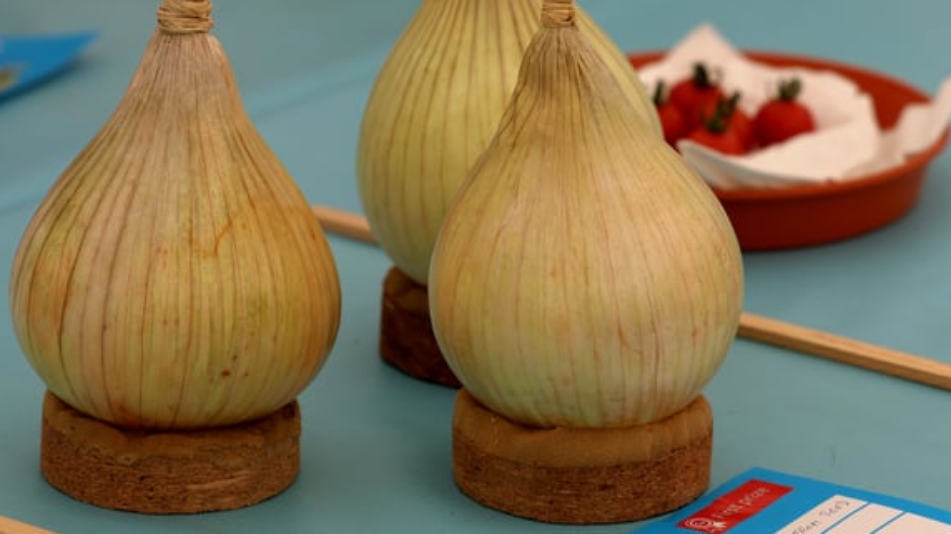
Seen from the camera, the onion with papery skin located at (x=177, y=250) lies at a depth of 128 cm.
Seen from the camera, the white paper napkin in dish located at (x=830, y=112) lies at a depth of 171 cm.
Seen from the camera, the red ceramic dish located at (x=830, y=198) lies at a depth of 161 cm.
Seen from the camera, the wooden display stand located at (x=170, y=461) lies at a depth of 131 cm.
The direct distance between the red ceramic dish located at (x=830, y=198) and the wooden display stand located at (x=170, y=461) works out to 46 cm.
